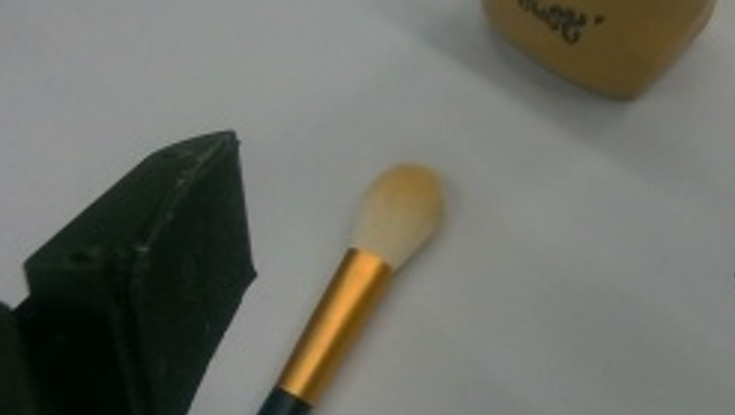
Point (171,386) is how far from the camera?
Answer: Point (171,386) sits about 8.2cm away.
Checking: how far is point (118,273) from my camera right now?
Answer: 7.3cm or so.
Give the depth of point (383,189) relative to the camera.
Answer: Approximately 20.5cm.
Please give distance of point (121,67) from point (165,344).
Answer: My estimate is 21.4cm.
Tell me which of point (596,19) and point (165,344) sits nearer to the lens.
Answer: It looks like point (165,344) is nearer.
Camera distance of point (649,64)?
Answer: 20.9cm, roughly.
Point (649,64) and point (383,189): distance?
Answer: Best guess: 10.0cm.
